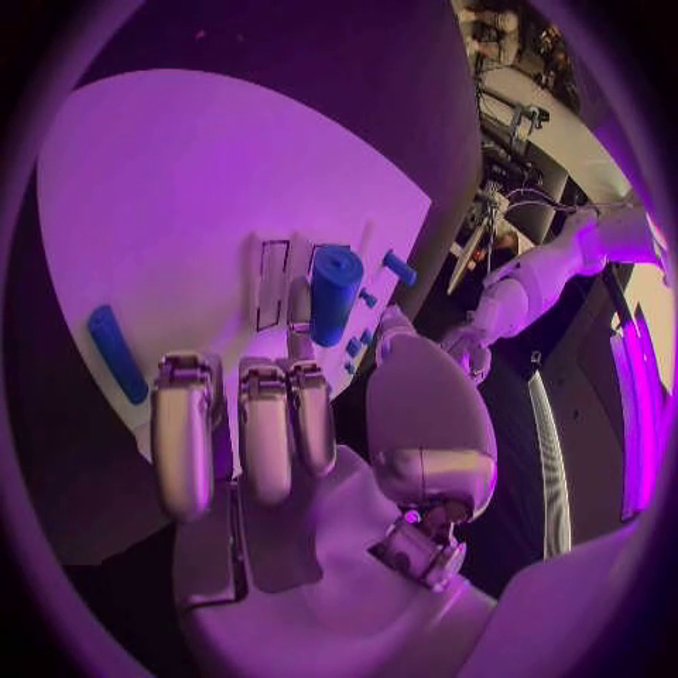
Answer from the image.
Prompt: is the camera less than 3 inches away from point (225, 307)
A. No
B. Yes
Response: A

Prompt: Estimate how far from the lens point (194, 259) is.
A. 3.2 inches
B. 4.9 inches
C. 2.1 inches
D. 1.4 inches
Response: A

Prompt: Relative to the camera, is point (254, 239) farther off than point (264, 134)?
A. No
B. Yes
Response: B

